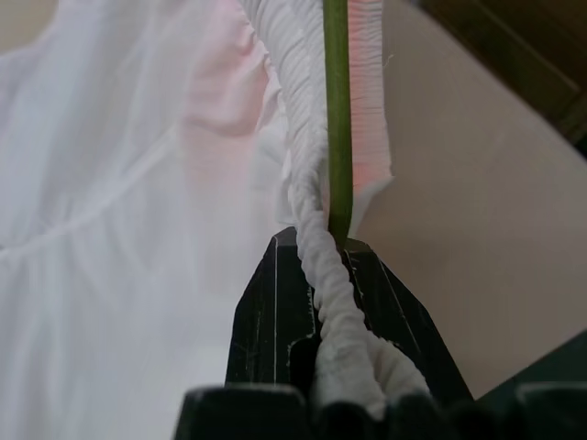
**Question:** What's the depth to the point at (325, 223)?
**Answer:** About 2.8 inches

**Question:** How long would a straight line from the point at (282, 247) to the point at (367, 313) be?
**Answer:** About 0.8 inches

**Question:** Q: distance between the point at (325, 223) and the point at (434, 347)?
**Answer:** About 1.1 inches

